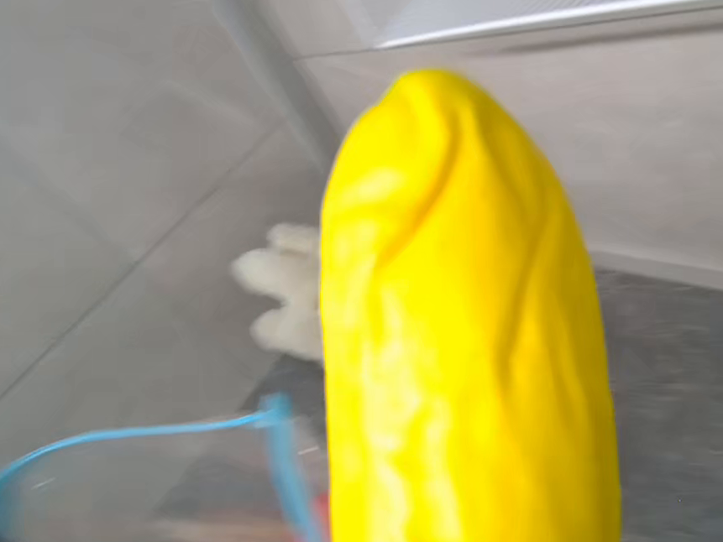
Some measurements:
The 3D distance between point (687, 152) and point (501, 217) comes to 44.0 centimeters.
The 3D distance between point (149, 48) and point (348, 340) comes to 71.9 centimeters.
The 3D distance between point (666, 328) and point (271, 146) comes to 54.8 centimeters.
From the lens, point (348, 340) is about 7.0 centimeters away.
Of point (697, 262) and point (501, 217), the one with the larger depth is point (697, 262).
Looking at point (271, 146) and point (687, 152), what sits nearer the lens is point (687, 152).
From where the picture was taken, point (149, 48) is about 71.7 centimeters away.
